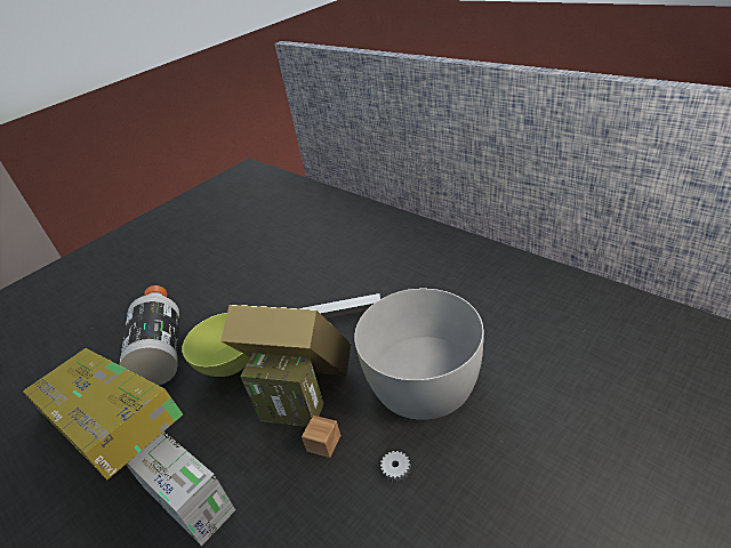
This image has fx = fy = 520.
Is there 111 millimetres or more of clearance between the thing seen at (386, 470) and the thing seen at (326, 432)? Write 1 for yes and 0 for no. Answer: 0
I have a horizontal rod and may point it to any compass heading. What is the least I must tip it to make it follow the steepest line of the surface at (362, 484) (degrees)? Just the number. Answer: 0
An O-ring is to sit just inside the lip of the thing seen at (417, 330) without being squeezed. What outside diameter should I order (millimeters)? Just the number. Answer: 132
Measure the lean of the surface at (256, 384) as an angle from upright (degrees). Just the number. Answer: 1
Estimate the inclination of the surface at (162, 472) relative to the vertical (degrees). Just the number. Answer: 90
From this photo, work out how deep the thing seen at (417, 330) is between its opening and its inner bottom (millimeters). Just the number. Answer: 70
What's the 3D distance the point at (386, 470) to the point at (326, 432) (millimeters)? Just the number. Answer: 71
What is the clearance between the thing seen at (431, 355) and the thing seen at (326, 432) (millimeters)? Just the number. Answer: 51
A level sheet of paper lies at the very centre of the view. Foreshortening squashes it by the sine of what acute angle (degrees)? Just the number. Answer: 38
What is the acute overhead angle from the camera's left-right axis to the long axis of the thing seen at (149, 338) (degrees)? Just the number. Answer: 75
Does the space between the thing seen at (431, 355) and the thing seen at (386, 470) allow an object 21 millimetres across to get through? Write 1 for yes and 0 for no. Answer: 1
